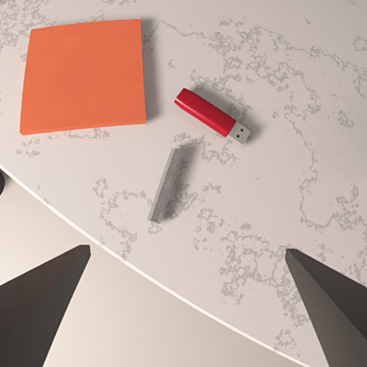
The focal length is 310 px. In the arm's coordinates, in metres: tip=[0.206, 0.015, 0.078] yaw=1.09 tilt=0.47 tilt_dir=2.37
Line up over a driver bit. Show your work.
Driver bit: pixel (165, 185)
Spot straight below the gripper: (167, 249)
Gap right in the picture ≈ -0.002 m
Gap up in the picture ≈ 0.037 m
Picture right, in the arm's axes = (cos(yaw), sin(yaw)) = (cos(1.09), sin(1.09)) = (0.462, 0.887)
Picture up, in the arm's axes = (-sin(yaw), cos(yaw)) = (-0.887, 0.462)
Move = gap right * picture right + gap up * picture up = -0.002 * (0.462, 0.887) + 0.037 * (-0.887, 0.462) = (-0.034, 0.015) m
Target = tip + move = (0.206, 0.015) + (-0.034, 0.015) = (0.172, 0.030) m
Distance to move = sqrt((-0.034)^2 + 0.015^2) = 0.037 m
Lined up to begin with (within 0.02 m)? 0.037 >= 0.02, so no
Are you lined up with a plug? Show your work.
Plug: pixel (212, 116)
Spot straight below the gripper: (167, 249)
Gap right in the picture ≈ 0.026 m
Gap up in the picture ≈ 0.085 m
Picture right, in the arm's axes = (cos(yaw), sin(yaw)) = (cos(1.09), sin(1.09)) = (0.462, 0.887)
Picture up, in the arm's axes = (-sin(yaw), cos(yaw)) = (-0.887, 0.462)
Move = gap right * picture right + gap up * picture up = 0.026 * (0.462, 0.887) + 0.085 * (-0.887, 0.462) = (-0.063, 0.062) m
Target = tip + move = (0.206, 0.015) + (-0.063, 0.062) = (0.143, 0.077) m
Distance to move = sqrt((-0.063)^2 + 0.062^2) = 0.088 m
Lined up (within 0.02 m)? 0.088 >= 0.02, so no
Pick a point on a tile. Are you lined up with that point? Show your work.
Tile: pixel (83, 77)
Spot straight below the gripper: (167, 249)
Gap right in the picture ≈ -0.061 m
Gap up in the picture ≈ 0.109 m
Picture right, in the arm's axes = (cos(yaw), sin(yaw)) = (cos(1.09), sin(1.09)) = (0.462, 0.887)
Picture up, in the arm's axes = (-sin(yaw), cos(yaw)) = (-0.887, 0.462)
Move = gap right * picture right + gap up * picture up = -0.061 * (0.462, 0.887) + 0.109 * (-0.887, 0.462) = (-0.125, -0.004) m
Target = tip + move = (0.206, 0.015) + (-0.125, -0.004) = (0.081, 0.011) m
Distance to move = sqrt((-0.125)^2 + (-0.004)^2) = 0.125 m
Lined up (within 0.02 m)? 0.125 >= 0.02, so no
